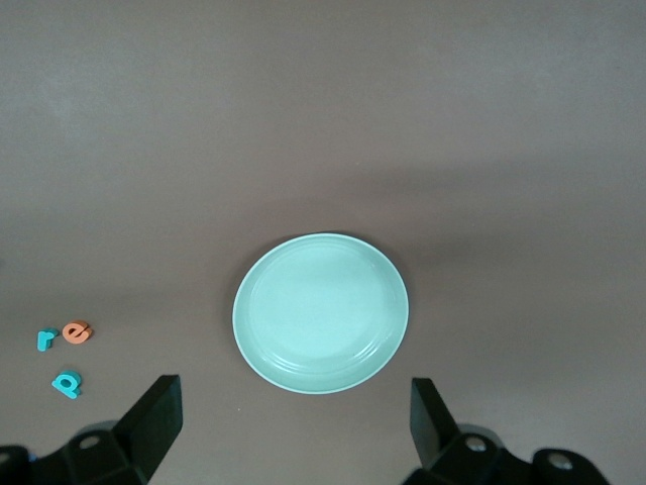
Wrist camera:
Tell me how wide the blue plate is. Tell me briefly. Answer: Close to 19.6cm.
